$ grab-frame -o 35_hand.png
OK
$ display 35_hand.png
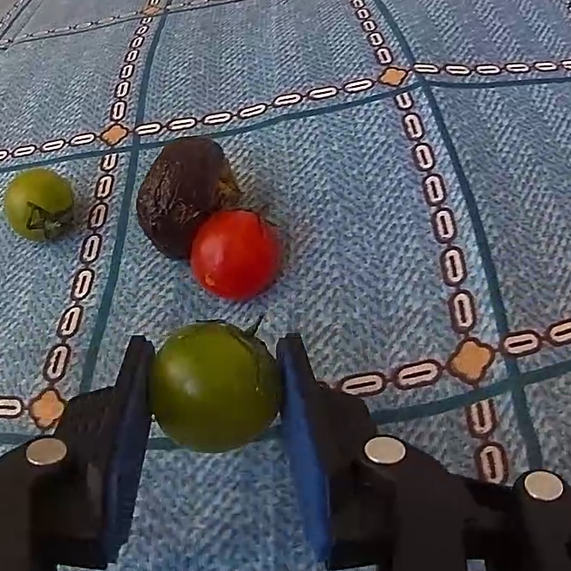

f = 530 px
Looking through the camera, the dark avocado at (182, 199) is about 16.3 centimetres away.
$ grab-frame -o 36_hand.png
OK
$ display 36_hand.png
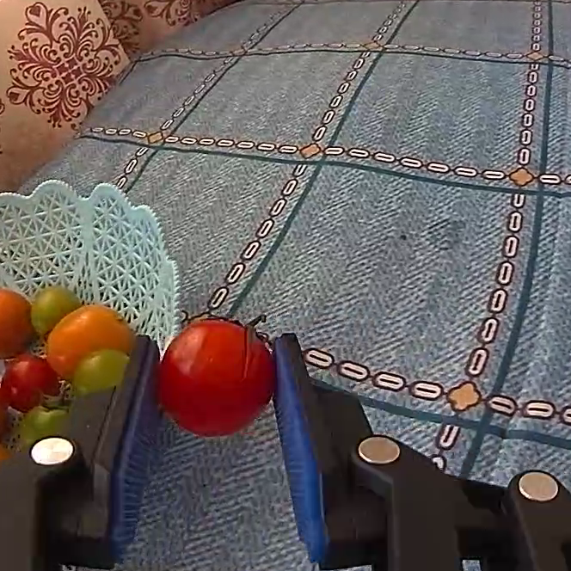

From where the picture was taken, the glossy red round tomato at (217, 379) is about 11.0 centimetres away.
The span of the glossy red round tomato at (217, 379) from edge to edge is 2.6 centimetres.
